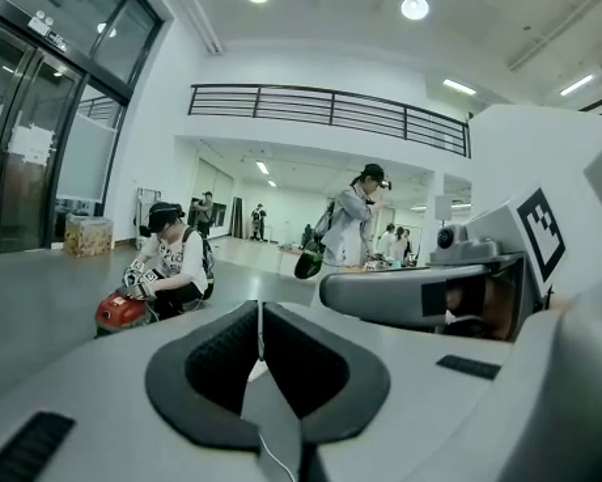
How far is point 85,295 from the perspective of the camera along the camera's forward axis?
1170mm

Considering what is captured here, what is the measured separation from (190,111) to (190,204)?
2.422 meters

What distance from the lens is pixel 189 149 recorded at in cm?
392.5

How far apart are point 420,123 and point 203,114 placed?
463.7cm

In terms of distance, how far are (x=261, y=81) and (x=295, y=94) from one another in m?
0.836

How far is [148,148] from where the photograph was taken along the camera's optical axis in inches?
103.57

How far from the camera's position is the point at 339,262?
162.9 centimetres

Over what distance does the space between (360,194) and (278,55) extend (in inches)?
159.45

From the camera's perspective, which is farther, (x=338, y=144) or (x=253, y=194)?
(x=253, y=194)

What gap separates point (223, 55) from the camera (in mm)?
3186

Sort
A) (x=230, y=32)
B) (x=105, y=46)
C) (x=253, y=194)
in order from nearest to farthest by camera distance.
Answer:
(x=105, y=46)
(x=230, y=32)
(x=253, y=194)

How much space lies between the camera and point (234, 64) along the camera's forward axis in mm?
3234

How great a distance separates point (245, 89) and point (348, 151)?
8.361 feet

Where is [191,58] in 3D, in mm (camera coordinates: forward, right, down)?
(2777, -2254, -4026)

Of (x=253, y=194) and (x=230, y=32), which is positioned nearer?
(x=230, y=32)

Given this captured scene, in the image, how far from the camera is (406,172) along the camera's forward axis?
3803 mm

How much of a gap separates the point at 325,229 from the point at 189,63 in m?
4.616

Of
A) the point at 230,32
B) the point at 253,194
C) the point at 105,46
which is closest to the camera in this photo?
the point at 105,46

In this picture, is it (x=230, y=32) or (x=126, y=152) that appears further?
(x=230, y=32)

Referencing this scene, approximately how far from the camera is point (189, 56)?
8.815 ft

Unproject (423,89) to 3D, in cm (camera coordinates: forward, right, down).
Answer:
(350.2, 297.9, -321.0)

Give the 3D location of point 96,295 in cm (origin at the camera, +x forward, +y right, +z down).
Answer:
(126.3, -186.2, 62.3)

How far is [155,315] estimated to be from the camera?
1069 millimetres
